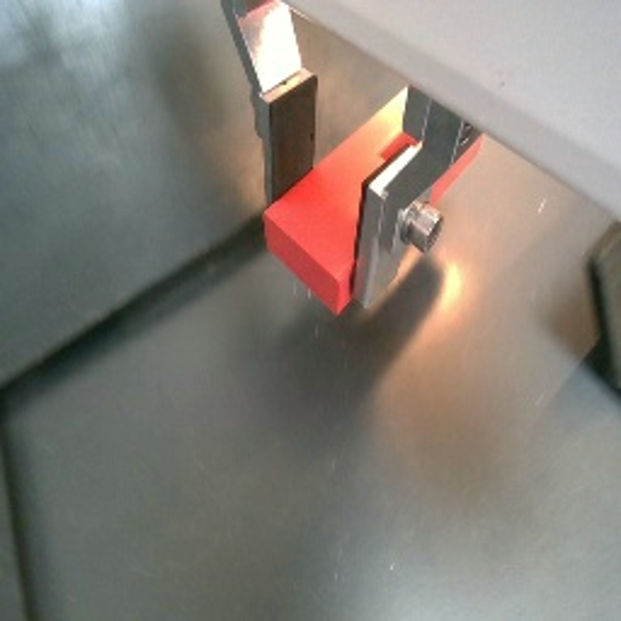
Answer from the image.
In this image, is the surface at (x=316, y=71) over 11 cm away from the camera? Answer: yes
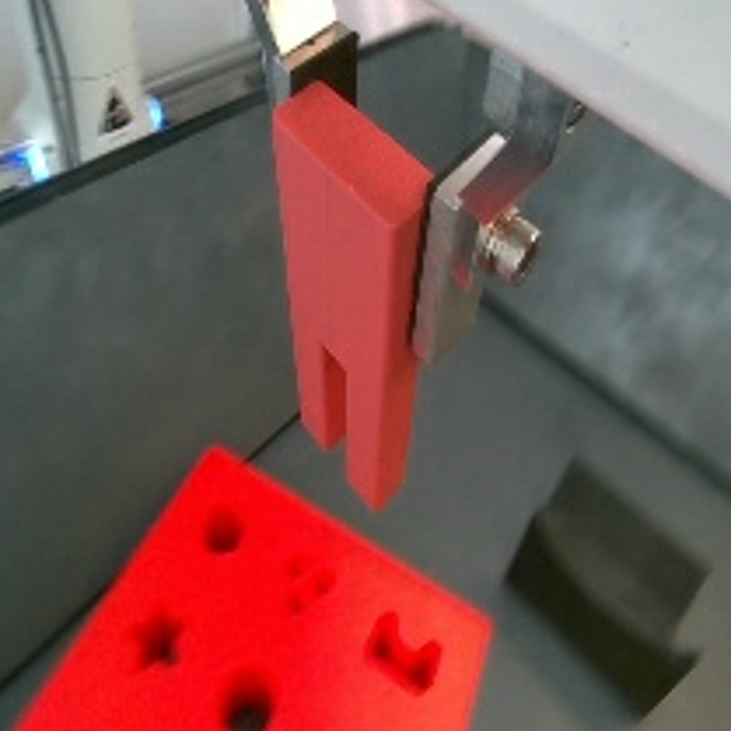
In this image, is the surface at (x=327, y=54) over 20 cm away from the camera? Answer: no
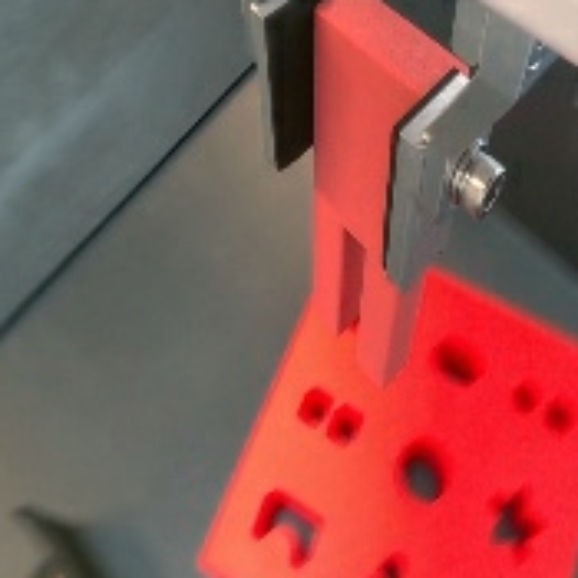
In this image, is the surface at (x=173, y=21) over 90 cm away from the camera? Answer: no
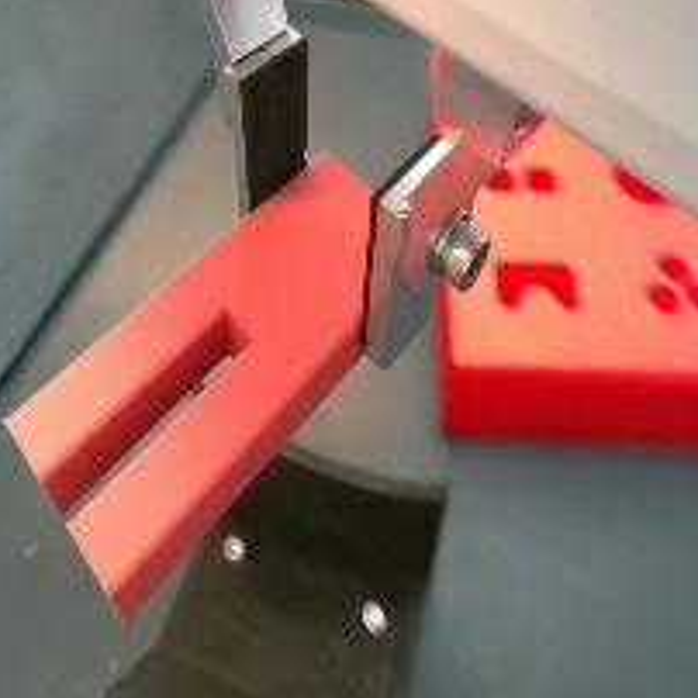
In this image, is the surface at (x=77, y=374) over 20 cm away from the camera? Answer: no
